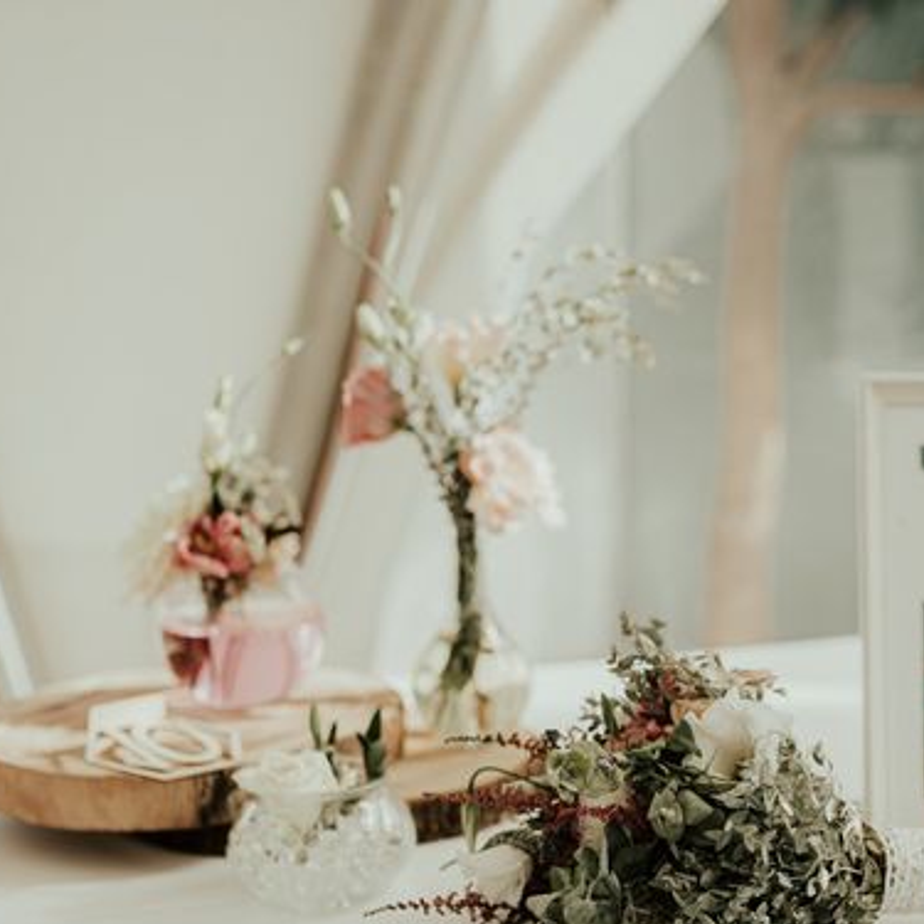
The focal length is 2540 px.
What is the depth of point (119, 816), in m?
1.43
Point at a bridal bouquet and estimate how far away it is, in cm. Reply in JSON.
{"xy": [737, 875], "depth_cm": 122.7}
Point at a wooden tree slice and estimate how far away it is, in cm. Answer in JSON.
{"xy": [141, 804], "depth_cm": 142.6}
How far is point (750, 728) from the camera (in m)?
1.23
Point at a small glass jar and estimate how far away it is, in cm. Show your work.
Location: (321, 846)
Edge pixels: (227, 861), (415, 834)
Apparent span = sqrt((415 - 227)^2 + (861 - 834)^2) = 190 px
Physical span: about 10.2 cm
Distance from the camera = focal length * physical span / apparent span = 2540 * 10.2 / 190 = 136.4 cm
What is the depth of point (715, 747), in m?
1.24
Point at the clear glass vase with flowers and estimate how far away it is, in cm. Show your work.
Location: (484, 432)
Edge pixels: (449, 733), (543, 269)
Apparent span = sqrt((543 - 449)^2 + (733 - 269)^2) = 473 px
Physical span: about 29.1 cm
Distance from the camera = focal length * physical span / apparent span = 2540 * 29.1 / 473 = 156.3 cm
